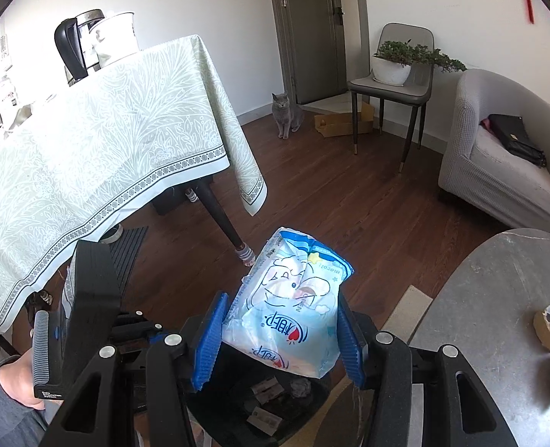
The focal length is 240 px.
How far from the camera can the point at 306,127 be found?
1.655m

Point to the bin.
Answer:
[240, 439]

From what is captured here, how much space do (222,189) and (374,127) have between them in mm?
1164

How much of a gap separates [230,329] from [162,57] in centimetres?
42.4

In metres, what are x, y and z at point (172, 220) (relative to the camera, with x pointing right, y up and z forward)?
(-0.507, 0.017, 1.079)

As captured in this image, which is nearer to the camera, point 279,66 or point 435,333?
point 435,333

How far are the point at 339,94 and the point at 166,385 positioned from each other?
9.246ft

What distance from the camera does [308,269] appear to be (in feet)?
0.371

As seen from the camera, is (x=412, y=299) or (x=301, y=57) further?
(x=301, y=57)

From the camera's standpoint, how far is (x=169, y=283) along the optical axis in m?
0.814

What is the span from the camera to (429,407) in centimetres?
4.8

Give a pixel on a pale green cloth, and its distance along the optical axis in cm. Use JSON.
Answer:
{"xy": [99, 135], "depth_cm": 29.5}

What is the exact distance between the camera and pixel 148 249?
3.144ft

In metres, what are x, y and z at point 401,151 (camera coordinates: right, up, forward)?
(0.789, 0.462, 1.271)

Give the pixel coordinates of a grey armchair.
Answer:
(500,158)

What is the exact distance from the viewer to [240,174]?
1.662 ft

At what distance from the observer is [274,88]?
1.898m

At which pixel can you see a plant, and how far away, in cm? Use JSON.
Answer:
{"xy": [393, 78], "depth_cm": 93.5}

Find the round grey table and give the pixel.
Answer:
[500,319]

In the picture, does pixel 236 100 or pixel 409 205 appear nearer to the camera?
pixel 409 205

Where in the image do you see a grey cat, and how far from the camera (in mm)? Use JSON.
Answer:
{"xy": [287, 114], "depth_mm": 1425}

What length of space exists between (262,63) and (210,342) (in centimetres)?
215.3

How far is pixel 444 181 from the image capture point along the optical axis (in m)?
0.806
